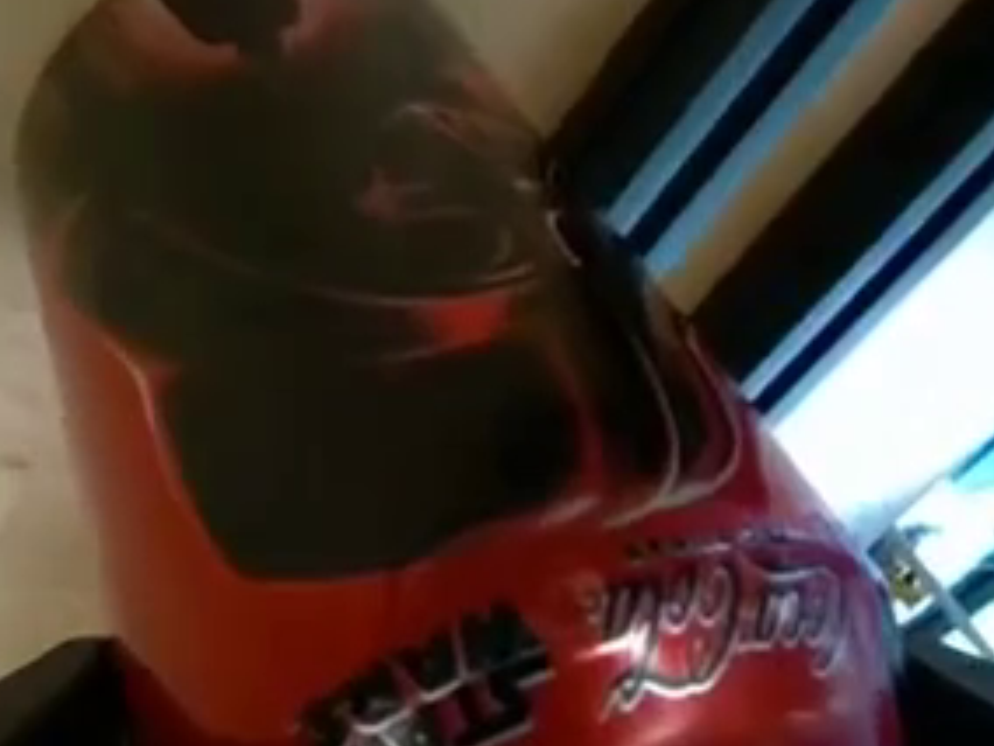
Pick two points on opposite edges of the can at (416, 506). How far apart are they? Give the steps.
True size ≈ 5.3 cm
Endpoints: (111, 584), (753, 421)
Size in the image = √((753 − 111)² + (584 − 421)²) = 662 px
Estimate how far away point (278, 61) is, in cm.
11.3
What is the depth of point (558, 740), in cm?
7.2
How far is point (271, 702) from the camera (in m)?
0.079
